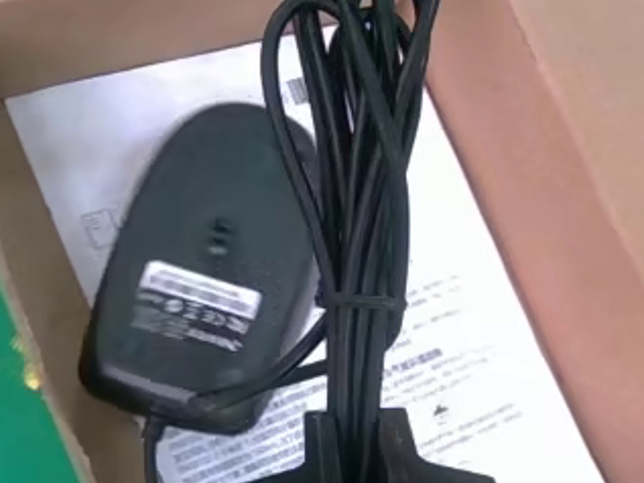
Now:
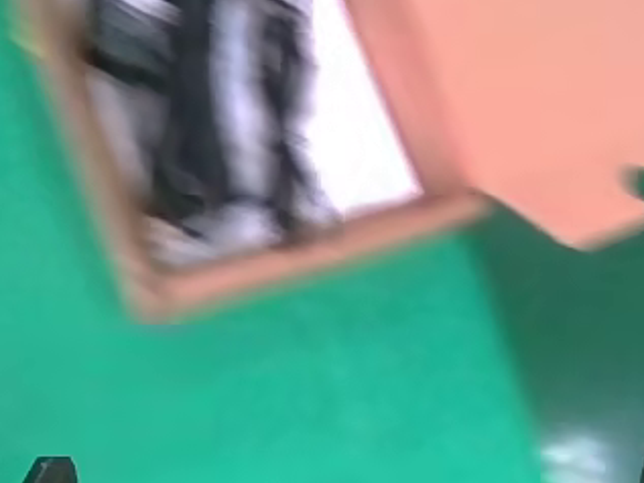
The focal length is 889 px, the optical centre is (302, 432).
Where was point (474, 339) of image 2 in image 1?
out of view
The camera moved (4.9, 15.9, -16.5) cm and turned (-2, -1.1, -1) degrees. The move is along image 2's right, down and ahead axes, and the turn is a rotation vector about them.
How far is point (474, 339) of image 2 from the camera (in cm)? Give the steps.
Match in image 1: out of view, so can't triangulate
Estimated depth ≈ 49.1 cm
